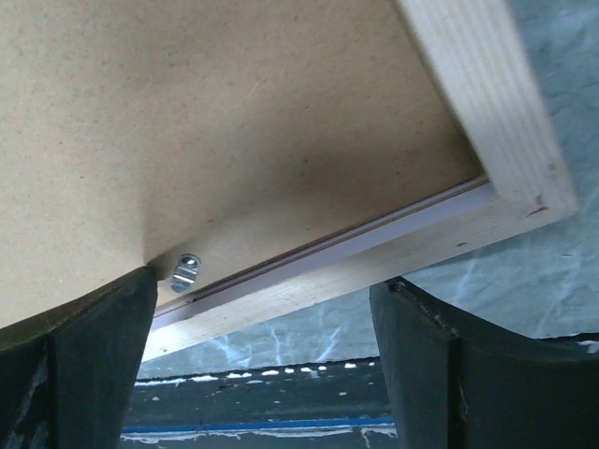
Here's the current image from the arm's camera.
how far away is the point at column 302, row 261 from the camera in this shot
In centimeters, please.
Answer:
It's roughly 14 centimeters from the lens.
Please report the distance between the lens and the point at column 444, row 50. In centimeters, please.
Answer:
Maybe 8 centimeters.
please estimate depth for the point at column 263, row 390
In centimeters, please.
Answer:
The point at column 263, row 390 sits about 23 centimeters away.
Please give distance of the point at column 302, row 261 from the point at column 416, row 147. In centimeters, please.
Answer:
About 5 centimeters apart.
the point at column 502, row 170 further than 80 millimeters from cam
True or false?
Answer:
True.
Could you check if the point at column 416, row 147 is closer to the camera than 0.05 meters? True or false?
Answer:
False.
